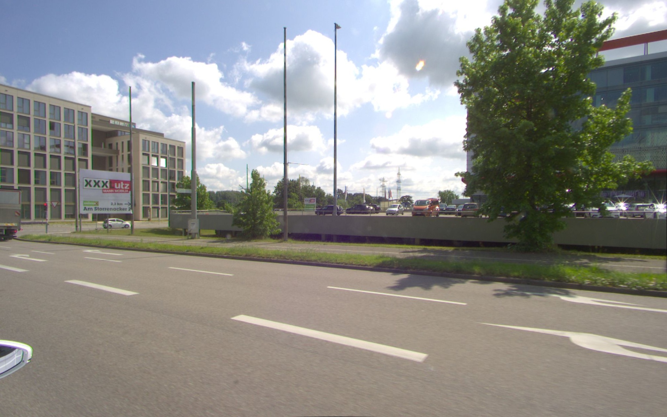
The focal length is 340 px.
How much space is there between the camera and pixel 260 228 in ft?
66.7

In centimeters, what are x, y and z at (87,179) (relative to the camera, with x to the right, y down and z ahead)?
(-2446, -337, 3379)

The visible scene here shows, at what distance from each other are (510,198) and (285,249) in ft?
30.8

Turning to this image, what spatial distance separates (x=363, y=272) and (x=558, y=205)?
26.3 ft

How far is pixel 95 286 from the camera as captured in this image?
7666 mm

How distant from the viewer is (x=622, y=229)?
1569cm

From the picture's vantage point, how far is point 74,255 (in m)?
14.3

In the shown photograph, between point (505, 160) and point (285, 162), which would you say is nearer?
point (505, 160)

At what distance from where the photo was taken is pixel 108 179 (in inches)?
1393

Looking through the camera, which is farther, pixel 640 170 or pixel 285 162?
pixel 285 162

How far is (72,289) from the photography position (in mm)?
7314

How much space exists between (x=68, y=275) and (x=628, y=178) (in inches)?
691

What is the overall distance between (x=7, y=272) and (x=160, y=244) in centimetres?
830

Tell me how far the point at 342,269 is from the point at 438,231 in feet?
36.4

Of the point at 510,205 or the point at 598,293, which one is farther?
the point at 510,205

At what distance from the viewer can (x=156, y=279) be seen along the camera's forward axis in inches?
334

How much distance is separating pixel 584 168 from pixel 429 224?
856 cm

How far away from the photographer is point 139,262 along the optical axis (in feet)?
40.0

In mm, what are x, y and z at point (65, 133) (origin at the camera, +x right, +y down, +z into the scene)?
(-60621, -17711, 77004)

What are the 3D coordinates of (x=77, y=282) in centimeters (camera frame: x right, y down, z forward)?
(-611, 154, 811)

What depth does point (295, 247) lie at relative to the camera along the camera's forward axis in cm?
1567

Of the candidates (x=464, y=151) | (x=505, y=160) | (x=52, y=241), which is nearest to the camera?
(x=505, y=160)

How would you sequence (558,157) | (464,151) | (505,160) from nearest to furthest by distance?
(558,157)
(505,160)
(464,151)
